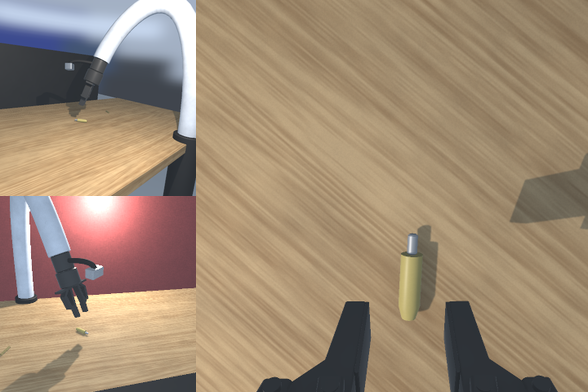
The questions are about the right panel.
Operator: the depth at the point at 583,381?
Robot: Estimated at 181 mm.
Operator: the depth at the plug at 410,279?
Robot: Estimated at 180 mm.
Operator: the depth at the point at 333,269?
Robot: Estimated at 200 mm.
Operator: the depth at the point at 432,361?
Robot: Estimated at 194 mm.
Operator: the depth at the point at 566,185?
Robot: Estimated at 174 mm.
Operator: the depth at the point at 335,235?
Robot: Estimated at 198 mm.
